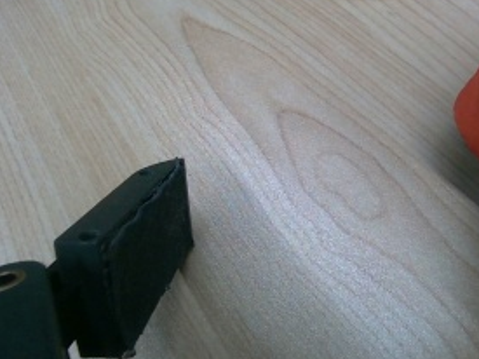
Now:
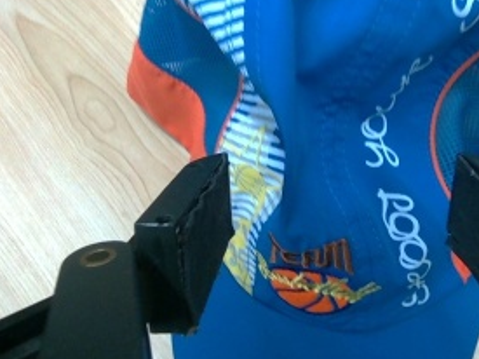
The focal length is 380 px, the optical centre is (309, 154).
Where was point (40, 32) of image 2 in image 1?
[223, 41]
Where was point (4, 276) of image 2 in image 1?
out of view
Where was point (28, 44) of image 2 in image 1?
[201, 57]
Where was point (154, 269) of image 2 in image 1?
on the gripper
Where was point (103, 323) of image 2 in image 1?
on the gripper
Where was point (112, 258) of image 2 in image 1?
on the gripper
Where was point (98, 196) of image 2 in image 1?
out of view
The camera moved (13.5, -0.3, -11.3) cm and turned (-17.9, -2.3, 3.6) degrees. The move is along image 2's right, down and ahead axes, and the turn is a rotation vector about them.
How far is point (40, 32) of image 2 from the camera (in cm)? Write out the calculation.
Same point in image 1: (223, 41)
Lens distortion: small
Without the rotation = (223, 41) rotated by (17.9, 2.3, -3.6) degrees = (215, -98)
Disparity in x = 215 - 40 = 175 px
Pixels from centre = 215 - 309 = -94 px
Depth = (focal length * move right - pixels from centre * move ahead) / disparity = (380 * 13.5 - (-94) * (-11.3)) / 175 = (5130 - 1062.2) / 175 = 4067.8 / 175 = 23.2 cm
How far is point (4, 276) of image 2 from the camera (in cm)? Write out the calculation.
Same point in image 1: out of view, so can't triangulate
Estimated depth ≈ 20.1 cm
